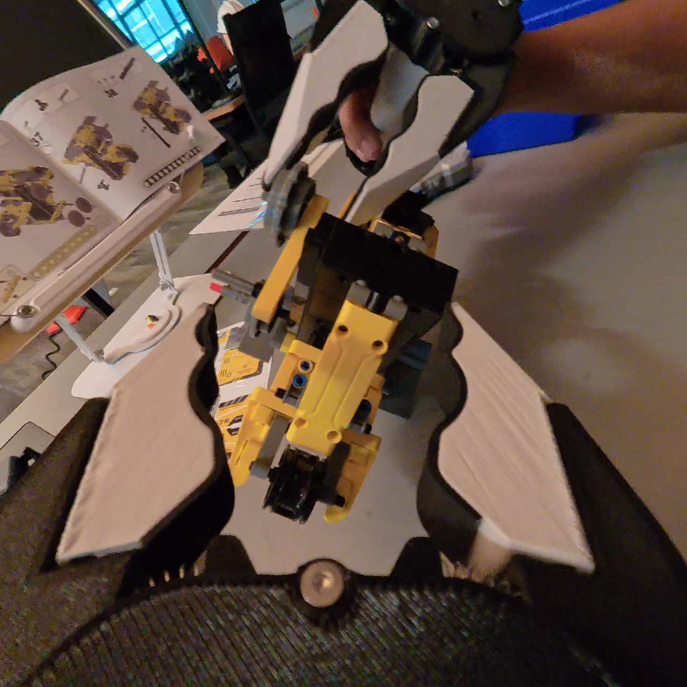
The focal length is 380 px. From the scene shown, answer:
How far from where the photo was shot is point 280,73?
2023 millimetres

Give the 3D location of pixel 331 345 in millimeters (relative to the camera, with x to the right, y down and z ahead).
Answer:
(-6, 1, 149)

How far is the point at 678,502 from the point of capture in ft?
0.597

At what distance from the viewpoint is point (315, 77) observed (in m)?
0.174

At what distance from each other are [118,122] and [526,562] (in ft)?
1.600

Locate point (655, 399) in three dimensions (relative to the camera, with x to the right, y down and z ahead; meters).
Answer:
(0.171, 0.031, 0.216)

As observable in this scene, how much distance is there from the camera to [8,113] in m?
0.327

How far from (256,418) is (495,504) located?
0.125 meters

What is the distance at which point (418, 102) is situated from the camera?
0.606 feet

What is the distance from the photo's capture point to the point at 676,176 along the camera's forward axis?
1.069ft

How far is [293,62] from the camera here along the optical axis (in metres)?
2.085

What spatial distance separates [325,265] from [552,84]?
0.276 meters

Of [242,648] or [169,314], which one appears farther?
[169,314]

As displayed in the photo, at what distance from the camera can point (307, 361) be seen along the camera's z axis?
0.179 metres

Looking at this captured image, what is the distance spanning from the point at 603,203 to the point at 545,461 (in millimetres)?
350

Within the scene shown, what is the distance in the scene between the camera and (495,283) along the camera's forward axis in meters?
0.323

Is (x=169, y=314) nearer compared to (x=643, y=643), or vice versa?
(x=643, y=643)

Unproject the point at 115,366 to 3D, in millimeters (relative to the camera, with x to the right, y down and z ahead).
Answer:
(-299, 29, 477)

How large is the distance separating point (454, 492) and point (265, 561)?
211 mm

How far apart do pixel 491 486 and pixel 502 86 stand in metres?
0.209
